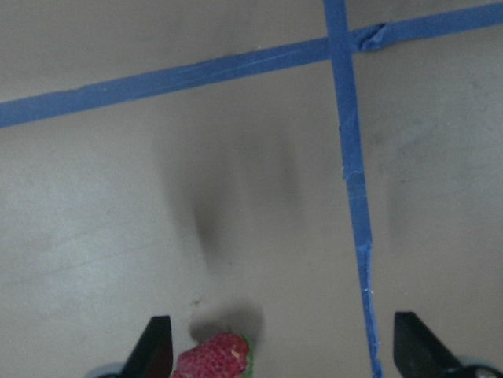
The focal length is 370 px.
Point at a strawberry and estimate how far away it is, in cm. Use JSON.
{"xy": [222, 357], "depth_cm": 17.3}
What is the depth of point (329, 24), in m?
0.165
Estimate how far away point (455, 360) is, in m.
0.112
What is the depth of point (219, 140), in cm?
17.1
